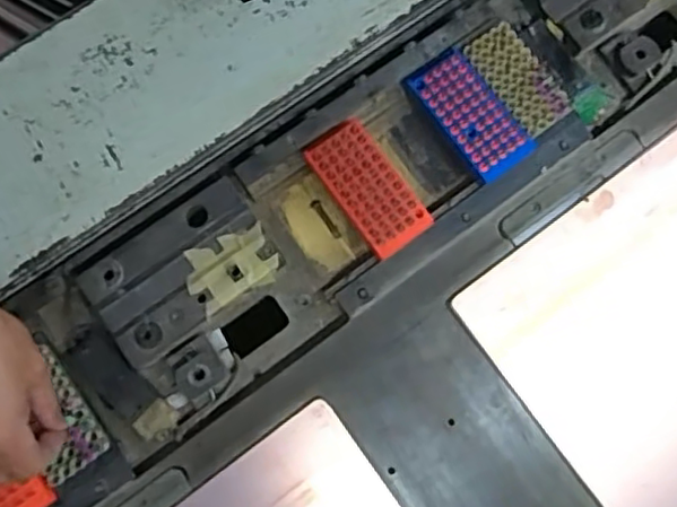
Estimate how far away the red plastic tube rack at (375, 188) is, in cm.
59.9
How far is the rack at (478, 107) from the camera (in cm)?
61.6
